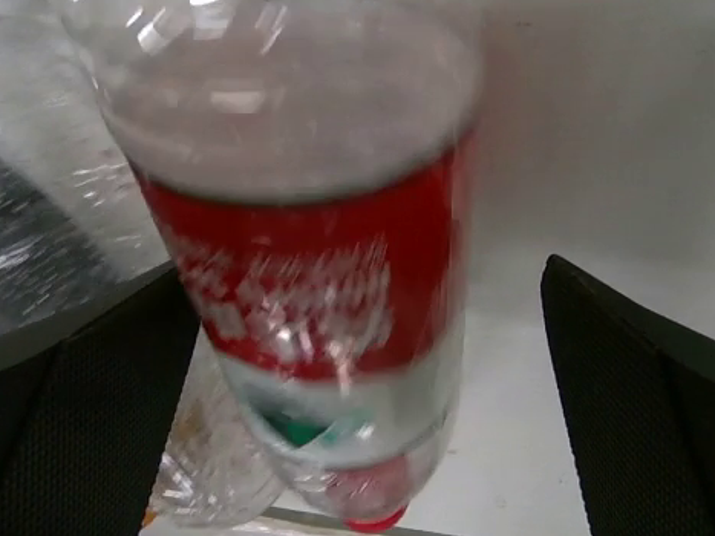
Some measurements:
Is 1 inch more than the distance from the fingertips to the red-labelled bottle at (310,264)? Nope
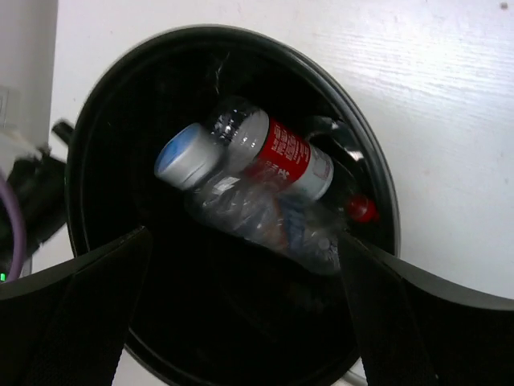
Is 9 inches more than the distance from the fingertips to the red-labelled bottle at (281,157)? Yep
